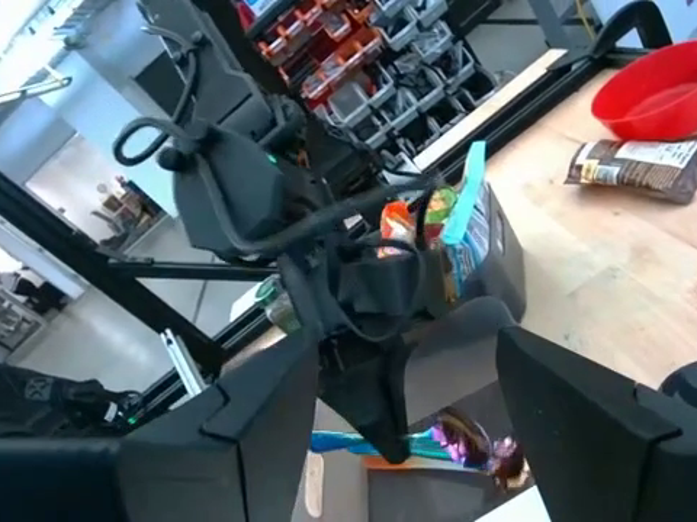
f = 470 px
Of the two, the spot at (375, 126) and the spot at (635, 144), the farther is the spot at (375, 126).
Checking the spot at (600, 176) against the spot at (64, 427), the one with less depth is the spot at (600, 176).
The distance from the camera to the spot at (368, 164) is 26 inches.
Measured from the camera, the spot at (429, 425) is 16 inches away.
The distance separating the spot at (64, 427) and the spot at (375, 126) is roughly 72 inches.
